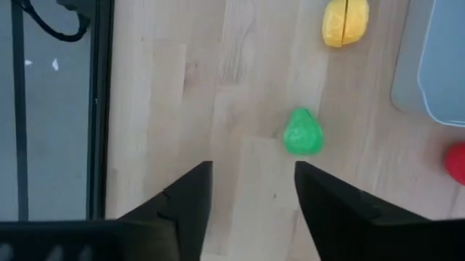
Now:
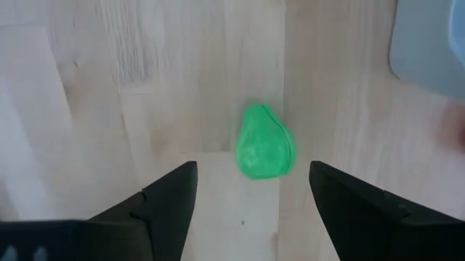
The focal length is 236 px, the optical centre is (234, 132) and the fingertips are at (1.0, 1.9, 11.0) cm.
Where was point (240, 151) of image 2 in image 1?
[287, 131]
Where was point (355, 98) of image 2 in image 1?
[367, 117]
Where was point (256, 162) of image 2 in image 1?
[297, 139]
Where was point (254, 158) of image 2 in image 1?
[297, 135]
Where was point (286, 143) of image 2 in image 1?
[318, 132]
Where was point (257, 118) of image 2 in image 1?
[301, 114]
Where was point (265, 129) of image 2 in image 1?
[306, 120]
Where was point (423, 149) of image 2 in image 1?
[413, 164]
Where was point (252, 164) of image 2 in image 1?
[295, 140]
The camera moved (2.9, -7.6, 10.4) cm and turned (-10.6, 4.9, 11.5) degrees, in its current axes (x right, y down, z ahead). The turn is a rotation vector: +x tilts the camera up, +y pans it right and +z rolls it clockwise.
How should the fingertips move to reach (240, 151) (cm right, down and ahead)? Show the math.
In image 1: (287, 131)
Lens distortion: small
Without the rotation = (287, 131) rotated by (10.6, -4.9, -11.5) degrees = (261, 79)
Parallax in y = 79 - 151 = -72 px
Pixels from centre = 79 - 132 = -53 px
Depth = (focal length · move down - pixels from centre · move ahead) / parallax = (236 · (-7.6) - (-53) · 10.4) / (-72) = (-1793.6 - (-551.2)) / (-72) = -1242.4 / (-72) = 17.3 cm
Right of the camera = (x - centre x) · depth / focal length = (240 - 234) · 17.3 / 236 = 0.4 cm
Down from the camera = (y - centre y) · depth / focal length = (151 - 132) · 17.3 / 236 = 1.4 cm
From the fingertips = (right, down, depth) - fingertips = (0.4, 1.4, 17.3) - (1.0, 1.9, 11.0) = (-0.6, -0.5, 6.3) cm
Between the fingers? no
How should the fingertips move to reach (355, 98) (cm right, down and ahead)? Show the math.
In image 1: (367, 117)
Lens distortion: small
Without the rotation = (367, 117) rotated by (10.6, -4.9, -11.5) degrees = (336, 49)
Parallax in y = 49 - 98 = -49 px
Pixels from centre = 49 - 132 = -83 px
Depth = (focal length · move down - pixels from centre · move ahead) / parallax = (236 · (-7.6) - (-83) · 10.4) / (-49) = (-1793.6 - (-863.2)) / (-49) = -930.4 / (-49) = 19.0 cm
Right of the camera = (x - centre x) · depth / focal length = (355 - 234) · 19.0 / 236 = 9.7 cm
Down from the camera = (y - centre y) · depth / focal length = (98 - 132) · 19.0 / 236 = -2.7 cm
From the fingertips = (right, down, depth) - fingertips = (9.7, -2.7, 19.0) - (1.0, 1.9, 11.0) = (8.7, -4.6, 8.0) cm
Between the fingers? no
